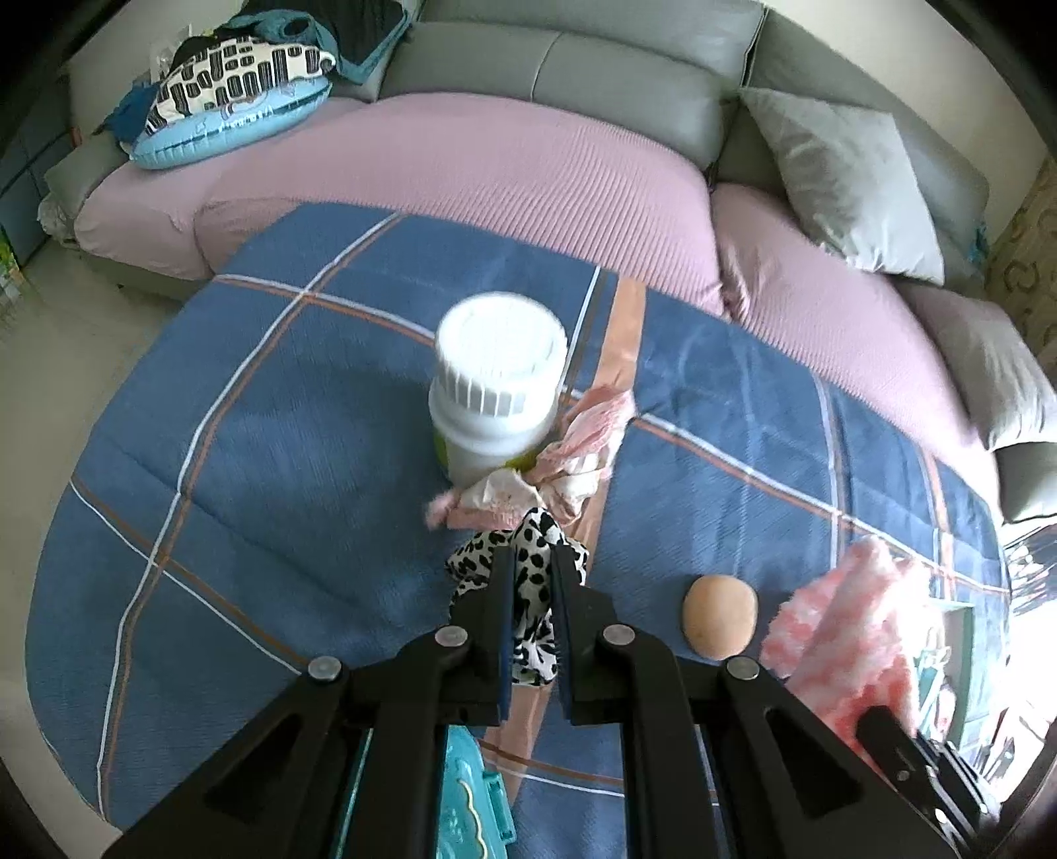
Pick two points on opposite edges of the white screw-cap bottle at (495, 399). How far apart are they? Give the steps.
Physical size ≈ 8.1 cm
Endpoints: (488, 475), (506, 292)
Size in pixels = sqrt((506 - 488)^2 + (475 - 292)^2) = 184 px
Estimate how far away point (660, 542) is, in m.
0.22
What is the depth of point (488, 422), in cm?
15.7
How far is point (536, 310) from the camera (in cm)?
15.6
